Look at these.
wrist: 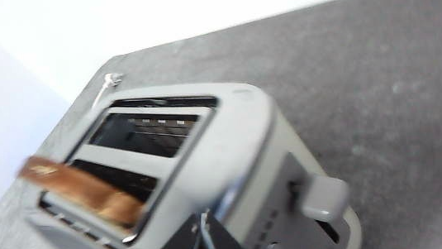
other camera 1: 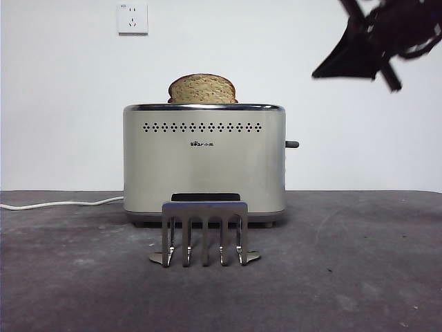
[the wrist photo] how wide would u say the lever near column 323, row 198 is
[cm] 2.7 centimeters.
